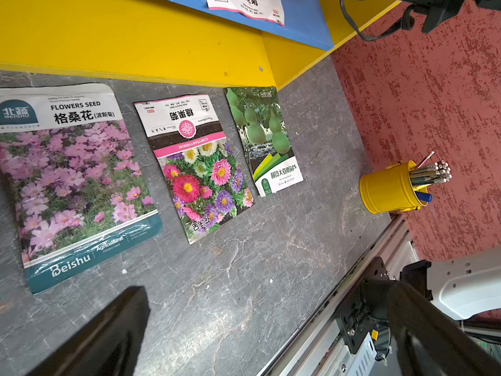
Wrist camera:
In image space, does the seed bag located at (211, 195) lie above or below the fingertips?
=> In the image, the seed bag located at (211, 195) is above the fingertips.
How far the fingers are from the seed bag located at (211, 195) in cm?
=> Approximately 25.3 cm.
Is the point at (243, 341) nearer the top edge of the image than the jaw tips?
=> No.
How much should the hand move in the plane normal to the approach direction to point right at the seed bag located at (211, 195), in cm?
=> The in-plane displacement from the gripper axis to the seed bag located at (211, 195) amounts to 7.5 cm left and 11.1 cm down.
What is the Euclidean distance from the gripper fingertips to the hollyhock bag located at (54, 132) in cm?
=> Around 26.0 cm to the hollyhock bag located at (54, 132).
